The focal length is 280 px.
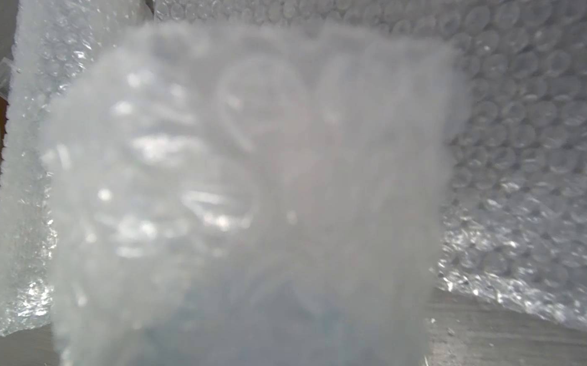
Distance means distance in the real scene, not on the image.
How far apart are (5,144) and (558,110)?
312 mm

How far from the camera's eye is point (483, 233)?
0.149m

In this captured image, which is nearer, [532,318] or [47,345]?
[532,318]

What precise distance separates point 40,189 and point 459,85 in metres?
0.260

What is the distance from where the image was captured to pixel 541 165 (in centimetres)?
13.9

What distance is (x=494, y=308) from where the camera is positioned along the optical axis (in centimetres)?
15.1

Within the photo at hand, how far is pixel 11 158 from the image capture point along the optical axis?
0.169m

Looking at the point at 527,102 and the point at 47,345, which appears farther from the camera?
the point at 47,345

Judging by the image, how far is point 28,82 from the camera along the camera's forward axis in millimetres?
162

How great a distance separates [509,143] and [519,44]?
3.9cm

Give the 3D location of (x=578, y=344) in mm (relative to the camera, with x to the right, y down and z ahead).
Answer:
(126, 68, 141)

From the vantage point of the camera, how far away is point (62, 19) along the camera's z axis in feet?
0.525

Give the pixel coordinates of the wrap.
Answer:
[251, 206]

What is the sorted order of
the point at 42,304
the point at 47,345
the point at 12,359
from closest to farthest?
1. the point at 42,304
2. the point at 47,345
3. the point at 12,359

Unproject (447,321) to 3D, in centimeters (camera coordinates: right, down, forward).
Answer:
(8.2, 7.0, 16.1)

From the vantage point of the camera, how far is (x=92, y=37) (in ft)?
0.539

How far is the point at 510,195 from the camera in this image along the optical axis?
0.144m

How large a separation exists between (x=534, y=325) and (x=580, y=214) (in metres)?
0.052
